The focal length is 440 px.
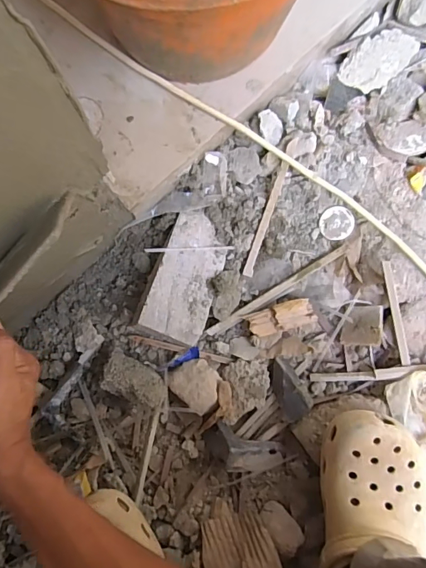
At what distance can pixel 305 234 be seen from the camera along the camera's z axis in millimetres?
533

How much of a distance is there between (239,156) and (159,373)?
0.273 meters

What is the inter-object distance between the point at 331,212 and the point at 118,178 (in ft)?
0.820

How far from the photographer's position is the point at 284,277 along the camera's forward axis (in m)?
0.532

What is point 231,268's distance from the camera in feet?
1.727

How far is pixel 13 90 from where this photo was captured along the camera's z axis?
0.636 feet

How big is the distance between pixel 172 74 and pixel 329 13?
0.585ft

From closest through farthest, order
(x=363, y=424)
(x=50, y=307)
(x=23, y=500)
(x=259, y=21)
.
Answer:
1. (x=23, y=500)
2. (x=259, y=21)
3. (x=363, y=424)
4. (x=50, y=307)

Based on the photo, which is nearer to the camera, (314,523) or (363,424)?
(363,424)

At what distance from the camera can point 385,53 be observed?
55.8 centimetres

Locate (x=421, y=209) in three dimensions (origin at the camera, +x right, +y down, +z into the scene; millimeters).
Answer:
(237, -83, 543)

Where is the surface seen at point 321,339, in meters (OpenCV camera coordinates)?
(0.123, 0.067, 0.525)

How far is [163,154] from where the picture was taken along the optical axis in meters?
0.474

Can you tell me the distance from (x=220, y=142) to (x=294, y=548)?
1.512 ft

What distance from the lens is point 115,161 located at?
18.50 inches

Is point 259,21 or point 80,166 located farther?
point 259,21

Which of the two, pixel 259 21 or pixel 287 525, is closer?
pixel 259 21

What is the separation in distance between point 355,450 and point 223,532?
6.95 inches

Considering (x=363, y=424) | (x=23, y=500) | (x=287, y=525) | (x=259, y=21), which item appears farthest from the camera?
(x=287, y=525)

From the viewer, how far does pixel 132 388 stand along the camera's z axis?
0.476 meters

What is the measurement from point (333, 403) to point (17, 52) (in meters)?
0.456

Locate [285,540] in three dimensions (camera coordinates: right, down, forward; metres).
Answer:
(0.077, 0.282, 0.470)

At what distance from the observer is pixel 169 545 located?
0.483 m
